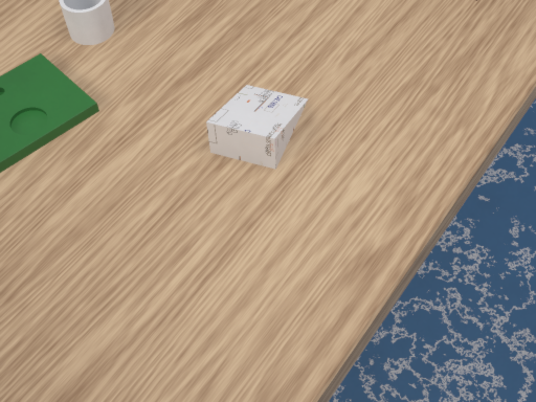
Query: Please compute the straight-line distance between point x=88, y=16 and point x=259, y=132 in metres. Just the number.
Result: 0.194
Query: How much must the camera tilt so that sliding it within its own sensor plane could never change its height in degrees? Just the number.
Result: 38
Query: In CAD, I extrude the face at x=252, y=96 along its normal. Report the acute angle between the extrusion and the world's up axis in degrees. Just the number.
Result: 24
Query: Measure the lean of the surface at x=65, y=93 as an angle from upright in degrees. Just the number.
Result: 90
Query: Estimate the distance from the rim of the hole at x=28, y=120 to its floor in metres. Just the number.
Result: 0.003
